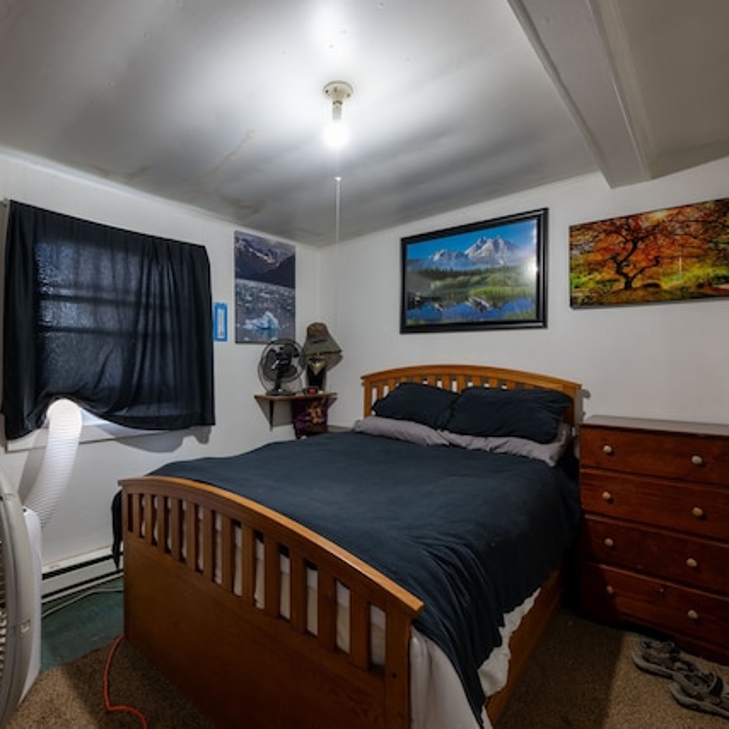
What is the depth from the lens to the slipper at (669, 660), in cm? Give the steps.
Edge pixels: (632, 654), (698, 667)
Physical span across the view ≈ 27.1 cm
Apparent span = √((698 − 632)² + (667 − 654)²) = 67 px
Focal length ≈ 430 px
Depth = focal length × physical span ÷ apparent span = 430 × 27.1 ÷ 67 = 173.9 cm
